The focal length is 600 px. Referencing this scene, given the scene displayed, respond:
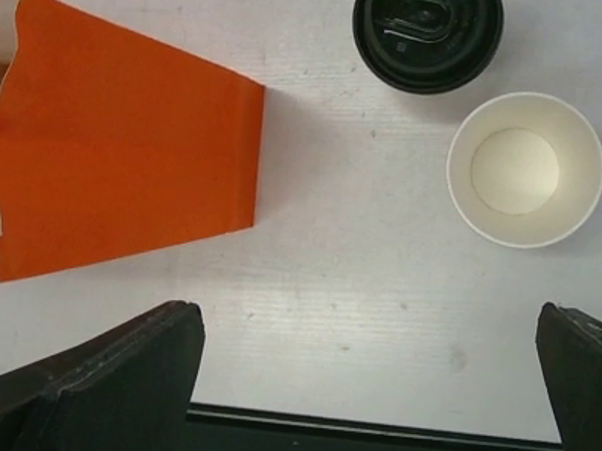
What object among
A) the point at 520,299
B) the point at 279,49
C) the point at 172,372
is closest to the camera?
the point at 172,372

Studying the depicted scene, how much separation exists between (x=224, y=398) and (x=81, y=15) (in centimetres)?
33.8

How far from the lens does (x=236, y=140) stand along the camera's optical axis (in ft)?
1.401

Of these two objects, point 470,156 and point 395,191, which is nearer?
point 470,156

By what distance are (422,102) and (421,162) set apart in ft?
0.145

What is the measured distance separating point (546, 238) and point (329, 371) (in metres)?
0.214

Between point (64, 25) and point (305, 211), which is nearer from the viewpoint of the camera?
point (64, 25)

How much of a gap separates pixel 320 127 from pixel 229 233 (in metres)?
0.112

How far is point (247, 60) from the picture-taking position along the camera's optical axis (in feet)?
1.546

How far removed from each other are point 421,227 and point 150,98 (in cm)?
22.4

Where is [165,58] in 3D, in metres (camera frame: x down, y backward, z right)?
(-0.088, -0.320, -0.070)

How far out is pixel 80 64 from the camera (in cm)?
25.6

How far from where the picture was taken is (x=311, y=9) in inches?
17.89

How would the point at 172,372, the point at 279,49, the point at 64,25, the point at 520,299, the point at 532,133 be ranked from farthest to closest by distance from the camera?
the point at 279,49
the point at 520,299
the point at 532,133
the point at 64,25
the point at 172,372

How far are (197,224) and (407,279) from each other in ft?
0.536

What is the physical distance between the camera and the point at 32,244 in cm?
25.2

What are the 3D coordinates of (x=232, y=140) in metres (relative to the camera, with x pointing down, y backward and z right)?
(-0.059, -0.421, -0.047)

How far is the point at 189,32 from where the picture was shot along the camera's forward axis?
1.581 feet

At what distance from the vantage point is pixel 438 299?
0.448 metres

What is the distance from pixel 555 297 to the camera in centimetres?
42.5

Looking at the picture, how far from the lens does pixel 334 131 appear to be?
0.458 m

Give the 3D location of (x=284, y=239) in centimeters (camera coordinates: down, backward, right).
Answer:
(1.1, -47.6, -1.2)
